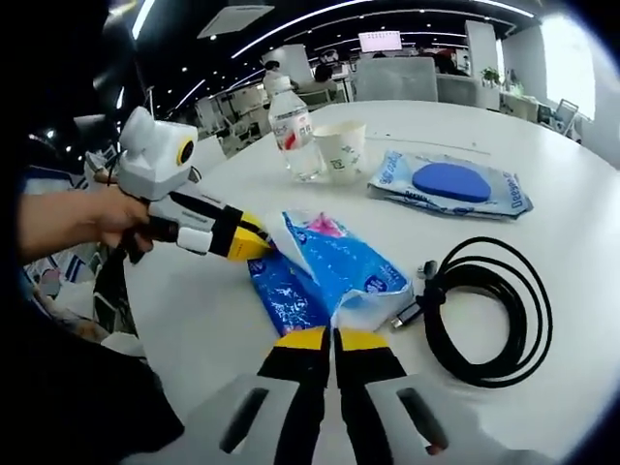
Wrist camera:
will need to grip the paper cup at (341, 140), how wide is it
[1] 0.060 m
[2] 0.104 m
[1] 0.060 m
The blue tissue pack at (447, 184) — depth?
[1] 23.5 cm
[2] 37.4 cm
[1] 23.5 cm
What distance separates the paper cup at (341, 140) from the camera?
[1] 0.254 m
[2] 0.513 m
[1] 0.254 m
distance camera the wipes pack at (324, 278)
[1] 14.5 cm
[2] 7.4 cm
[1] 14.5 cm
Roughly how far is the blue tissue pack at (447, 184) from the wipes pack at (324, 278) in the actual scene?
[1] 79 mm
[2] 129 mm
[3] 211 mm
[3] 211 mm
